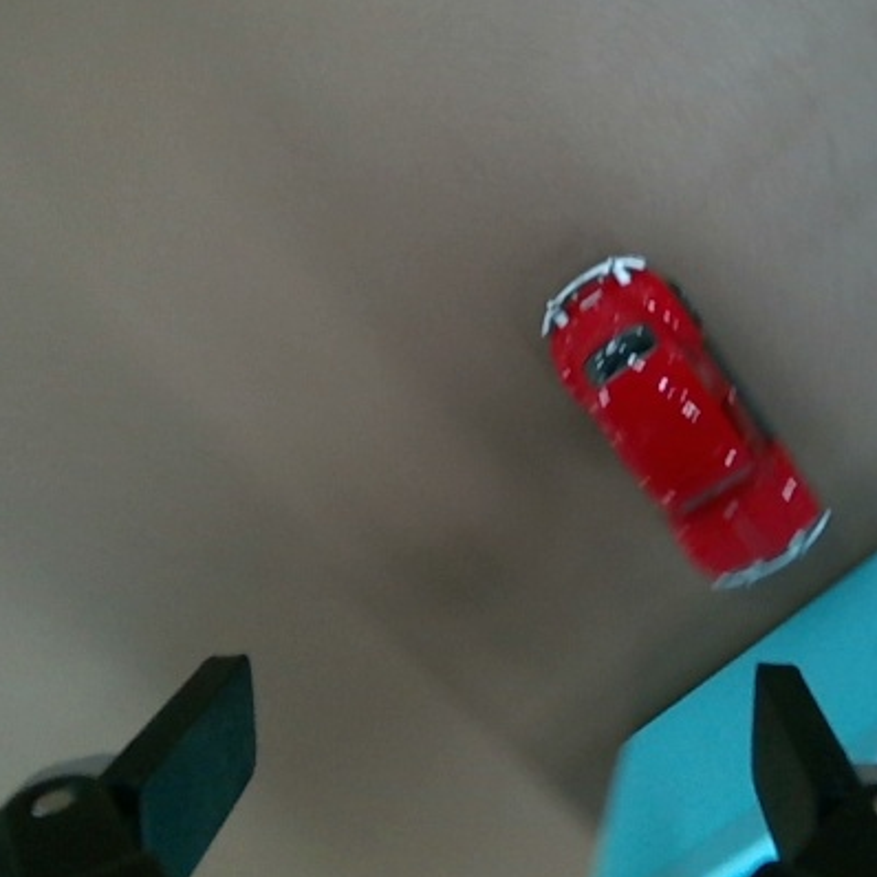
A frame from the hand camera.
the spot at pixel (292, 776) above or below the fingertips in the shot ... below
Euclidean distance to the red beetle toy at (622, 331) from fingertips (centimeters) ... 12.2
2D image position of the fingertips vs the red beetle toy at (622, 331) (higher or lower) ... lower
